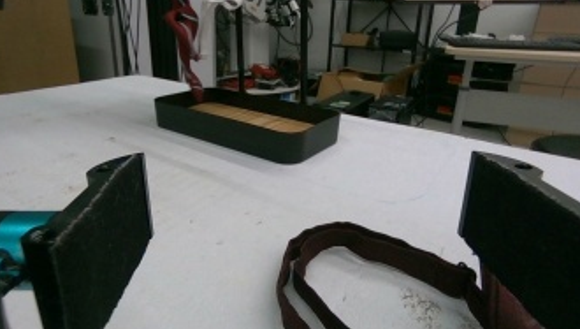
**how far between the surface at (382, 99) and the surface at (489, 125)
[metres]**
1.179 m

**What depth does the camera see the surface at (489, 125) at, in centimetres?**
269.3 cm

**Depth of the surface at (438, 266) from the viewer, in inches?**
7.8 in

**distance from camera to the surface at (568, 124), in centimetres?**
167.2 cm

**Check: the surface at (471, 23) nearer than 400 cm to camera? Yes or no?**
yes

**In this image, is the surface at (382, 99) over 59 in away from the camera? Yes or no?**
yes

